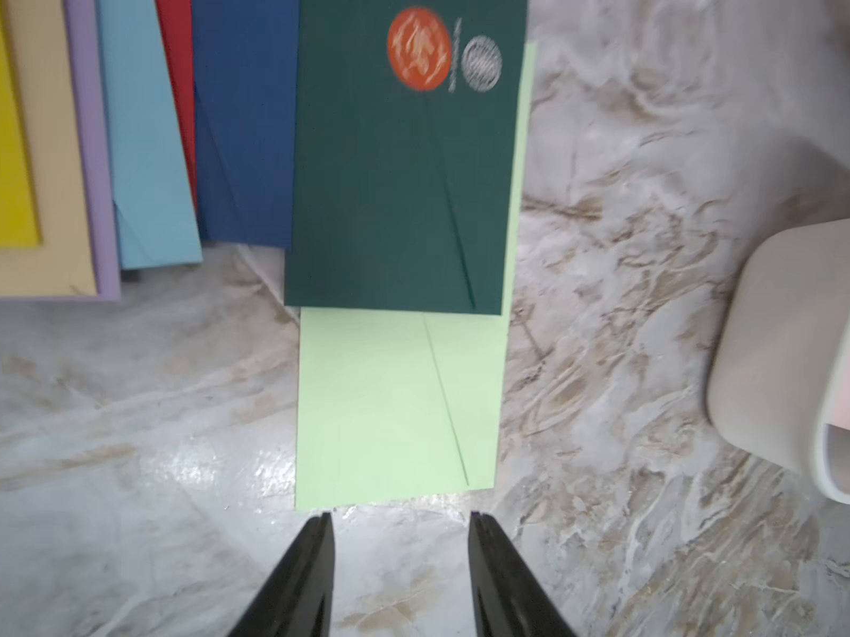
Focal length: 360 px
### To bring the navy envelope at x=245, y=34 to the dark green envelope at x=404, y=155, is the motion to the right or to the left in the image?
Right

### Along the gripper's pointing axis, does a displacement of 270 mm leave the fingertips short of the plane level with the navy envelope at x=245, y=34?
Nope

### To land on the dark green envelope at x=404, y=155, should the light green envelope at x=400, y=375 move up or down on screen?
Up

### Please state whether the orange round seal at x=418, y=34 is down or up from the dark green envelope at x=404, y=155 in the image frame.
Up

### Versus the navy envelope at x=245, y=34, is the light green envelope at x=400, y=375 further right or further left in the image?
Right

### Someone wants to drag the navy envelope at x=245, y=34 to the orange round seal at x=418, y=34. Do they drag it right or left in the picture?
Right

